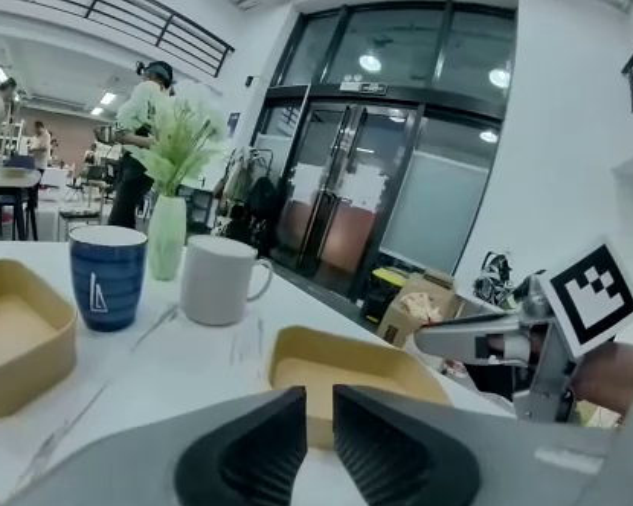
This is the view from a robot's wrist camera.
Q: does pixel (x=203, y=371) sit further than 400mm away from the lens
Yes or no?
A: no
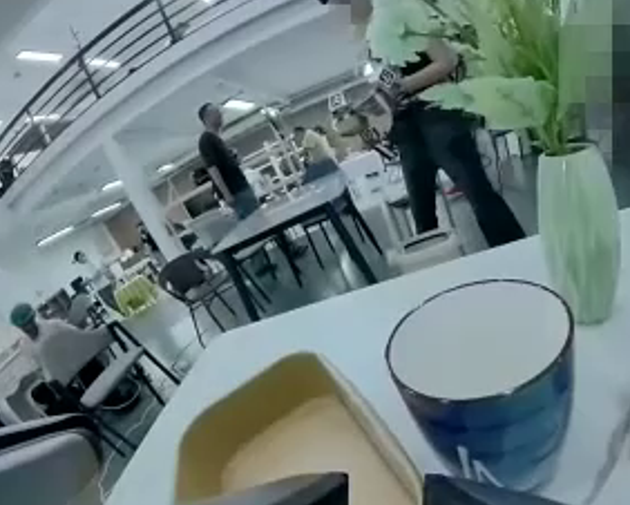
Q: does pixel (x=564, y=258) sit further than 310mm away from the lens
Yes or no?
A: no
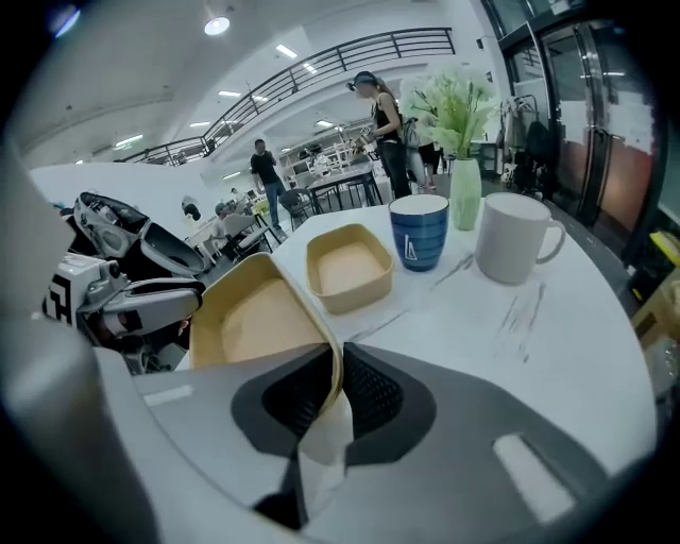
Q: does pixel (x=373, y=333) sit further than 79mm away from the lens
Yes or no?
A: yes
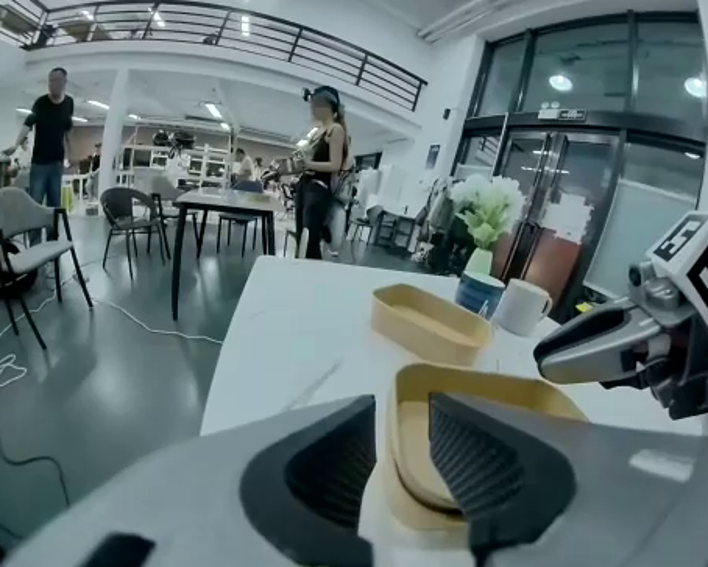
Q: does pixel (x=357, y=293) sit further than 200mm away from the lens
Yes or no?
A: yes
